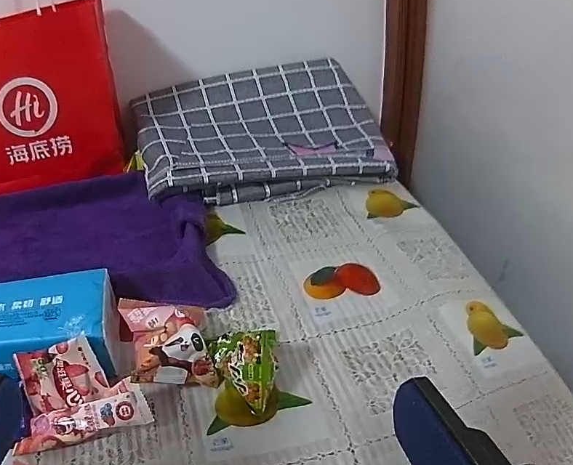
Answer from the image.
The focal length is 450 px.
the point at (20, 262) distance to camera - 46.8cm
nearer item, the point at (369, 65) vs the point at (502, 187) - the point at (502, 187)
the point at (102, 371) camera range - 32.7cm
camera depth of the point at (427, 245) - 51.8cm
